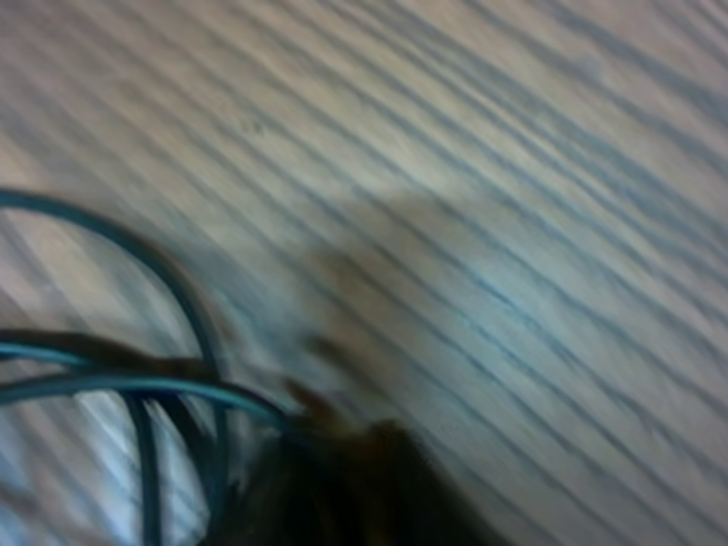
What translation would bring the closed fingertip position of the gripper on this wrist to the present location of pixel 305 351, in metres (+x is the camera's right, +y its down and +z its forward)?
(-0.011, -0.018, 0.008)

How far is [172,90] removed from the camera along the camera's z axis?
4.23 inches

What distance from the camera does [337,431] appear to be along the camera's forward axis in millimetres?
101

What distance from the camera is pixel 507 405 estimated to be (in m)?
0.102

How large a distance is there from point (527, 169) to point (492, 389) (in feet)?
0.154

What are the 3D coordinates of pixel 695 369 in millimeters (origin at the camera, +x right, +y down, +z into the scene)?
(69, 20, 102)

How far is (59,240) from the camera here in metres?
0.105

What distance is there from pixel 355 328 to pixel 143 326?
0.147 ft

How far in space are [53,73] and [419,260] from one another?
9.1 cm

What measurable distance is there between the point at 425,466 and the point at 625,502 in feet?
0.177

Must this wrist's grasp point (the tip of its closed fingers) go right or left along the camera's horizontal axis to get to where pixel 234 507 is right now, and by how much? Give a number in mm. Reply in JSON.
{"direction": "left", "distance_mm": 24}

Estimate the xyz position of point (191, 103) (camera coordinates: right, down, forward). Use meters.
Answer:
(-0.038, -0.037, 0.107)

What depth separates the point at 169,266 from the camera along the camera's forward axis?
0.104 metres

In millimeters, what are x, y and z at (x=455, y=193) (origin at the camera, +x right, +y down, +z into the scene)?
(20, -17, 105)

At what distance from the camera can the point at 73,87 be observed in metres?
0.107

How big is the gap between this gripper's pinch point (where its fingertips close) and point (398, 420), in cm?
1.1

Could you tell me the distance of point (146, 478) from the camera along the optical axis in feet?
0.325

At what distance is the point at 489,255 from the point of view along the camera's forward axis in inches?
4.10

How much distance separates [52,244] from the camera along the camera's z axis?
10.5 centimetres

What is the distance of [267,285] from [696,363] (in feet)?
0.297

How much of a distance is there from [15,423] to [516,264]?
0.110 meters
